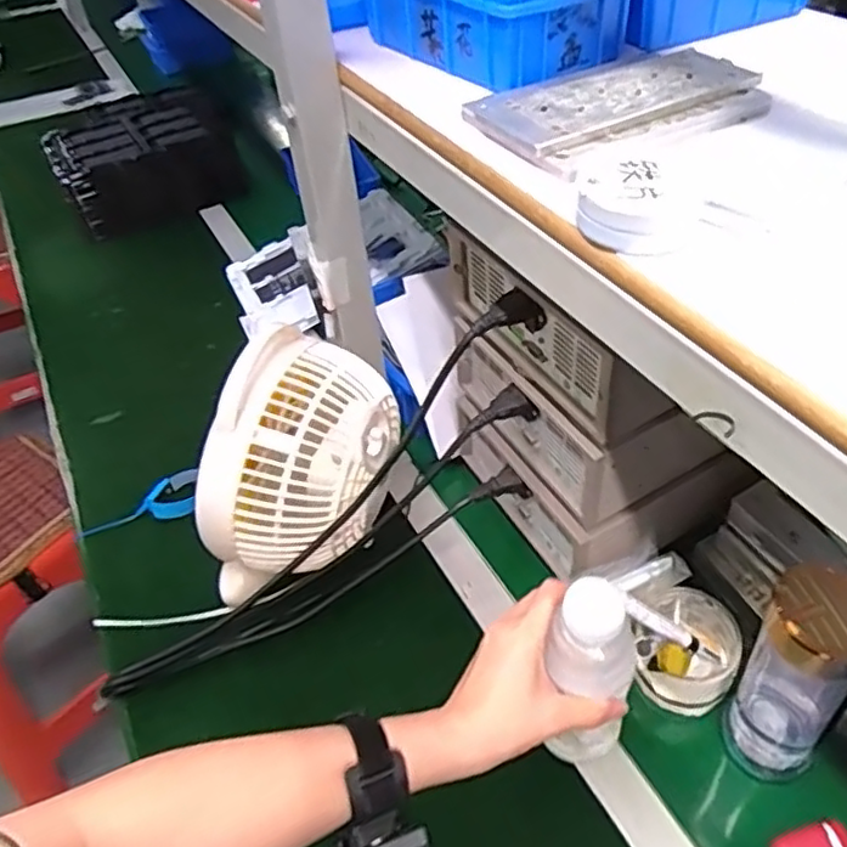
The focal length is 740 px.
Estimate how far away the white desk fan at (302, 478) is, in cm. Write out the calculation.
Opposite edges: (322, 338), (233, 607)
Real size ≈ 25.4 cm
Apparent size = √((322 - 233)² + (607 - 338)²) = 283 px
Distance from the camera = focal length × real size / apparent size = 740 × 25.4 / 283 = 66.4 cm
